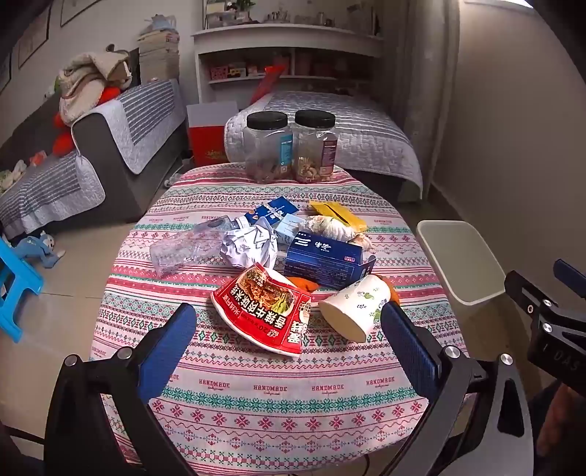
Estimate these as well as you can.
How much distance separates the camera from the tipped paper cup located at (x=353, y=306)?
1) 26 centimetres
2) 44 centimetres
1
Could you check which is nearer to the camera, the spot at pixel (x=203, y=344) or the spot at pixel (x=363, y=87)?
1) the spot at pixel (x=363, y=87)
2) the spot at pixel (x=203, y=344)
2
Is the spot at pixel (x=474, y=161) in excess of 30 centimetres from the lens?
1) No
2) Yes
2
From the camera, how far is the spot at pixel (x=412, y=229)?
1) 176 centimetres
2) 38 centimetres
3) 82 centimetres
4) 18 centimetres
3
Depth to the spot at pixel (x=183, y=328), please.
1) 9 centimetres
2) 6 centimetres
1
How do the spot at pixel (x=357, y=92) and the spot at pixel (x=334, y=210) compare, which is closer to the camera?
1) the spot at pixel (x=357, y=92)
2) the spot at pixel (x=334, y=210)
2
